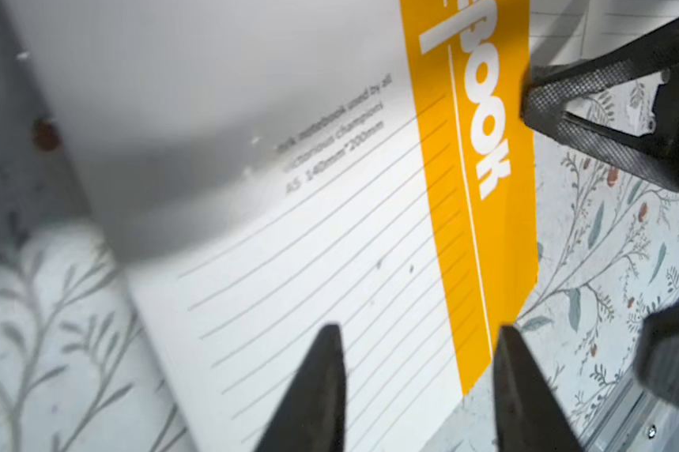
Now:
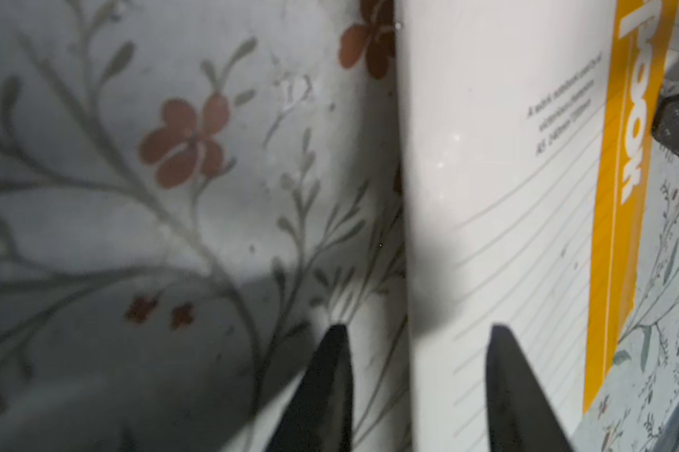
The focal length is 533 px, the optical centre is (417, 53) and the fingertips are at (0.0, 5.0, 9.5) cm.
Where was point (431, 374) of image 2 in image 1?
[193, 398]
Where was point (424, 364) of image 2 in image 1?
[181, 390]
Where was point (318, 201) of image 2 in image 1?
[46, 267]
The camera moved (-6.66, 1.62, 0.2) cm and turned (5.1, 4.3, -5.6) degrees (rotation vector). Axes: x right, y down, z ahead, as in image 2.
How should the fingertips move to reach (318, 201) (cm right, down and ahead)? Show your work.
Match in image 1: (46, 267)
Lens distortion: small
Corrected for the turn = (46, 267) rotated by (-5.1, -4.3, 5.6) degrees = (-58, 296)
Shift in x = -58 - 318 = -376 px
Pixels from centre = -58 - 417 = -475 px
Depth = (focal length · move right - pixels from centre · move ahead) / shift = (533 · (-6.66) - (-475) · 0.2) / (-376) = (-3549.78 - (-95)) / (-376) = -3454.78 / (-376) = 9.2 cm
Right of the camera ≈ -1.7 cm
Down from the camera ≈ 2.4 cm
From the fingertips = (right, down, depth) - fingertips = (-1.7, 2.4, 9.2) - (0.0, 5.0, 9.5) = (-1.7, -2.6, -0.3) cm
Is that point where the fingertips would close? no
